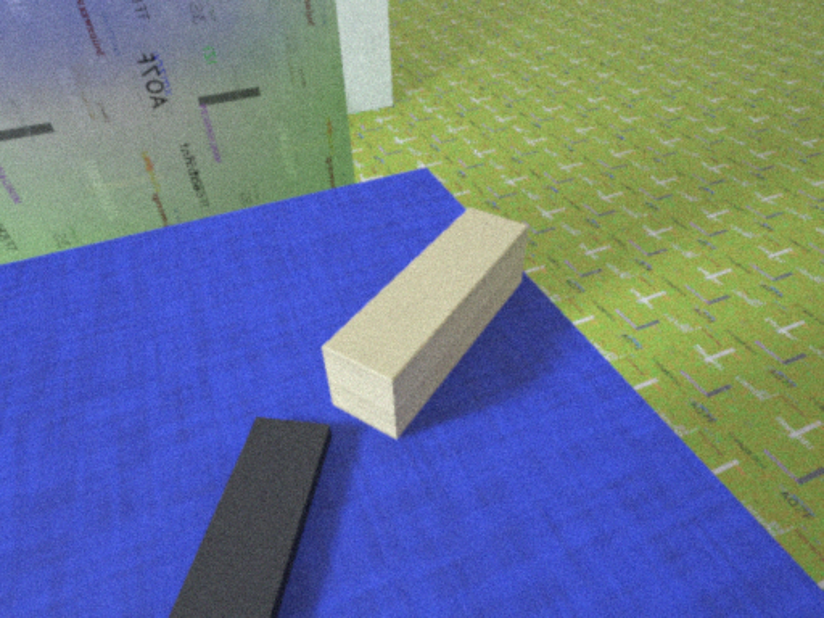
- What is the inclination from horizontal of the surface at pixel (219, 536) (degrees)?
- 0 degrees
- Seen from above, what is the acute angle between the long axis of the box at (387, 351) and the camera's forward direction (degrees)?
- 35 degrees
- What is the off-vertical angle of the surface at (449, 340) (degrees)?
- 0 degrees
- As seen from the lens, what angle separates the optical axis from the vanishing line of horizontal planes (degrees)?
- 42 degrees
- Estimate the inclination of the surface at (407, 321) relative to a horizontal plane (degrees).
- 0 degrees
